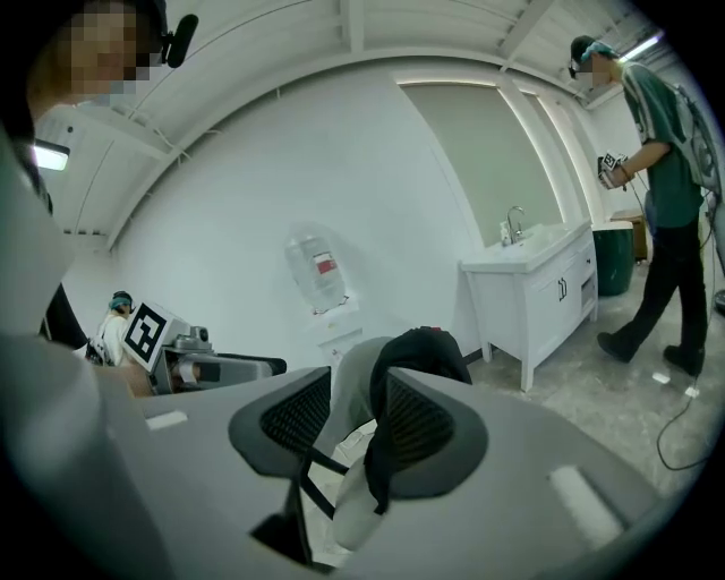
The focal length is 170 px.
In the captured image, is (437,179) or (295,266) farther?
(437,179)

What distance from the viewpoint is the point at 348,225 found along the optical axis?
1.076 meters

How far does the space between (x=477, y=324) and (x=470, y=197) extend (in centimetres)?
96.3

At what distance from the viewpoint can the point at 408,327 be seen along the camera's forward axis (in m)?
1.140

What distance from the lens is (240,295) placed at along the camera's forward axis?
1.115 metres

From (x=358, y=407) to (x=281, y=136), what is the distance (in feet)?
5.772

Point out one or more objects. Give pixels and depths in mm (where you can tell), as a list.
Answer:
- thin black strap (330, 462)
- bag (425, 351): 386 mm

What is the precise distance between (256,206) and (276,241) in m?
0.322

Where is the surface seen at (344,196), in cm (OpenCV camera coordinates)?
(-10.7, -60.4, 105.7)

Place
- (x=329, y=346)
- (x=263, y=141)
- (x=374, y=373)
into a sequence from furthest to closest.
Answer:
(x=263, y=141) > (x=329, y=346) > (x=374, y=373)

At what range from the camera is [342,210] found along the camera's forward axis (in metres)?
1.066

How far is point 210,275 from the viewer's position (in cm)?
109.8

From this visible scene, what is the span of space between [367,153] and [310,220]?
625 millimetres

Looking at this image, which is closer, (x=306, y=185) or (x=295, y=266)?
(x=295, y=266)

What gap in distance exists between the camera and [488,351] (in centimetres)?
111.2

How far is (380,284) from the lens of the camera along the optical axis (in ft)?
3.646

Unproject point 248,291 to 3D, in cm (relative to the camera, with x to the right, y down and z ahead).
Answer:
(-81.2, 3.0, 111.3)

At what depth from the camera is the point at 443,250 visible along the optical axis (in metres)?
1.093
